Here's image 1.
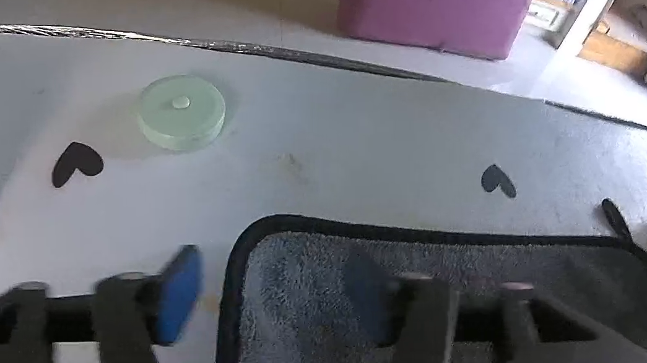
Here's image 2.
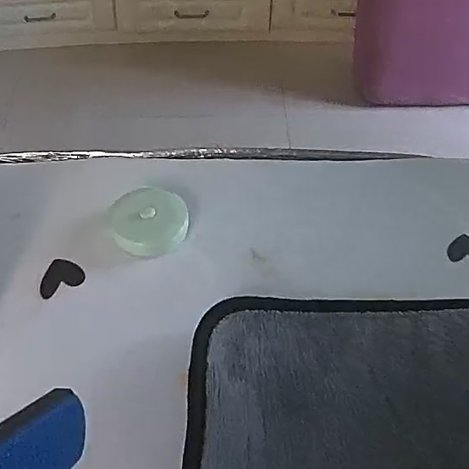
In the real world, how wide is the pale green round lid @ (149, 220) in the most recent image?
Close to 5.1 cm.
